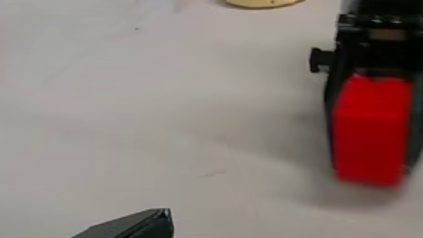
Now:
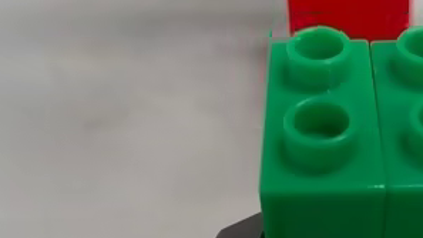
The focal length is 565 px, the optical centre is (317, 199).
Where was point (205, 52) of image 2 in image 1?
[239, 173]
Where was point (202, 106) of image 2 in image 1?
[220, 205]
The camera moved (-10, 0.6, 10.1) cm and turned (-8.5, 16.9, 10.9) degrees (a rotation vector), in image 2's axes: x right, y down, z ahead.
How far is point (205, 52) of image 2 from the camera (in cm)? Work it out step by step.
Match in image 1: (239, 173)
Lens distortion: small
With the camera's turn undone = (239, 173) rotated by (8.5, -16.9, -10.9) degrees = (42, 115)
Disparity in x = 42 - 205 = -163 px
Pixels from centre = 42 - 317 = -275 px
Depth = (focal length * move right - pixels from centre * move ahead) / disparity = (565 * (-10) - (-275) * 10.1) / (-163) = (-5650 - (-2777.5)) / (-163) = -2872.5 / (-163) = 17.6 cm
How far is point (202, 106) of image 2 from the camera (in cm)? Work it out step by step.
Match in image 1: (220, 205)
Lens distortion: small
With the camera's turn undone = (220, 205) rotated by (8.5, -16.9, -10.9) degrees = (28, 154)
Disparity in x = 28 - 202 = -174 px
Pixels from centre = 28 - 317 = -289 px
Depth = (focal length * move right - pixels from centre * move ahead) / disparity = (565 * (-10) - (-289) * 10.1) / (-174) = (-5650 - (-2918.9)) / (-174) = -2731.1 / (-174) = 15.7 cm
